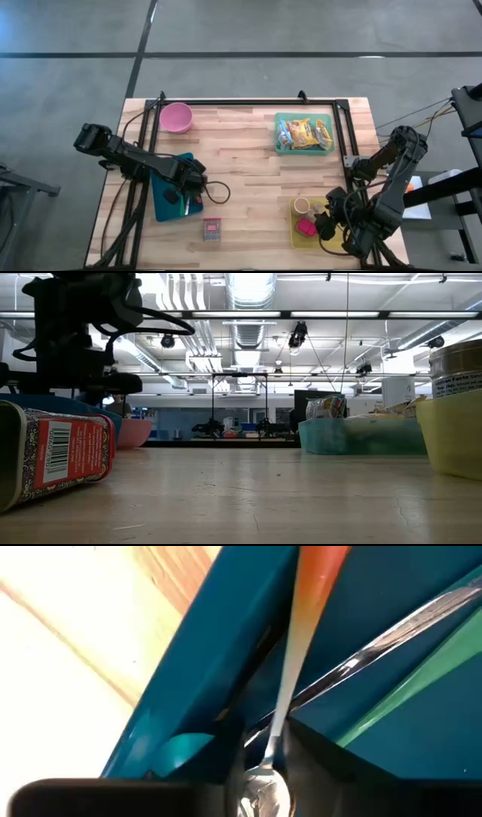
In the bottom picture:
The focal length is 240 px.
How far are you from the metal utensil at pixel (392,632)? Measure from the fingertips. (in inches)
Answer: Approximately 2.6 in.
